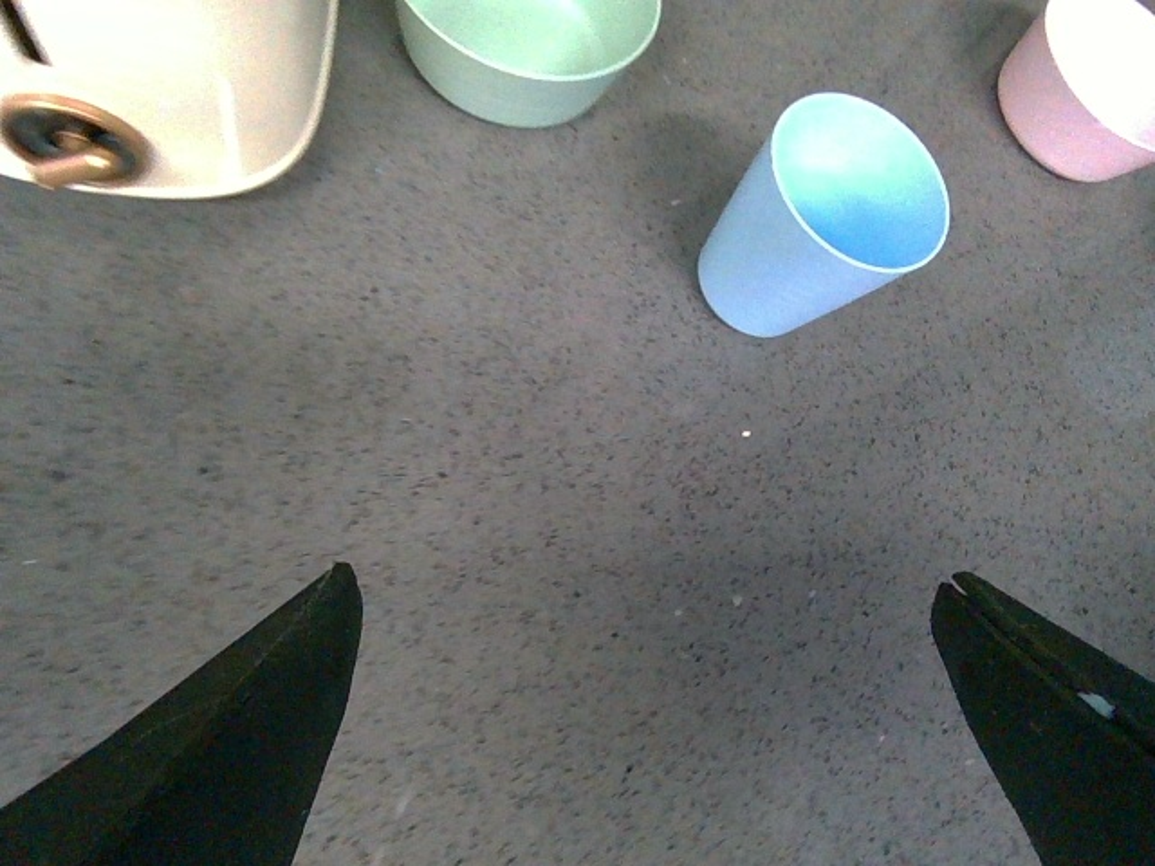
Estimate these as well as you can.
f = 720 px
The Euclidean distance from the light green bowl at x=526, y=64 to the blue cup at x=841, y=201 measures 16 centimeters.
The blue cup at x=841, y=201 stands 8 centimeters high.
